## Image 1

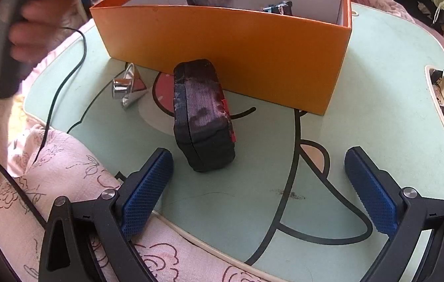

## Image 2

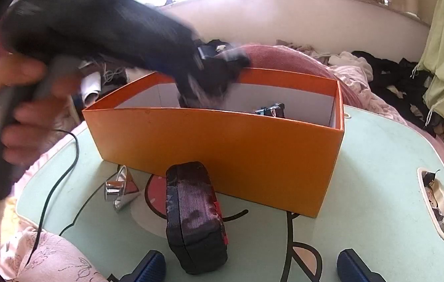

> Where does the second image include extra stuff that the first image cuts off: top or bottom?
Top
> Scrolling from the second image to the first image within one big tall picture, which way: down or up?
Down
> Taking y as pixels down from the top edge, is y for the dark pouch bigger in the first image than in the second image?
No
